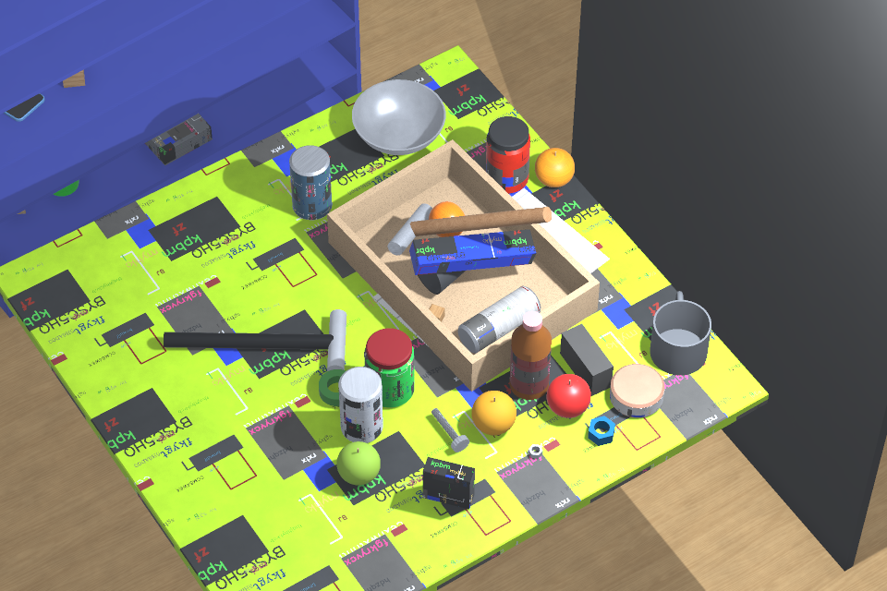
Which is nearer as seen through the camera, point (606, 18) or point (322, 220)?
point (322, 220)

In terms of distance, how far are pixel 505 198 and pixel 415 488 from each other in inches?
21.24

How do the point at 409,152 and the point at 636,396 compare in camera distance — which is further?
the point at 409,152

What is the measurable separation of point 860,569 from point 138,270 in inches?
59.27

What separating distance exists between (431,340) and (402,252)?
0.152m

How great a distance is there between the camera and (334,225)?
161.62 inches

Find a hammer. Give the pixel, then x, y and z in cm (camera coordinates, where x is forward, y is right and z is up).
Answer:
[272,340], at (401.8, -27.3, -7.1)

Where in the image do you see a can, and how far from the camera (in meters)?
[637,391], 3.947 meters

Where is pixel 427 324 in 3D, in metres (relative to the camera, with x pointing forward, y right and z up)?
(3.996, -0.026, -0.046)

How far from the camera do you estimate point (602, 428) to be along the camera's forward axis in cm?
394.6

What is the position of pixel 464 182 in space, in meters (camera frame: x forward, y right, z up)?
(4.223, 0.035, 0.189)

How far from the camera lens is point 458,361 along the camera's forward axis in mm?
3967

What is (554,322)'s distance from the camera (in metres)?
4.016

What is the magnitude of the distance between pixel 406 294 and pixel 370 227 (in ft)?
0.704

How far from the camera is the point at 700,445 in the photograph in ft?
15.977

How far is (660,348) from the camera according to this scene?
3.976 m

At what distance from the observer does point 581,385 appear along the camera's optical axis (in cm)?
392.3

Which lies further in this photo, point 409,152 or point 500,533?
point 409,152

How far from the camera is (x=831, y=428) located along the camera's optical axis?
14.707 feet
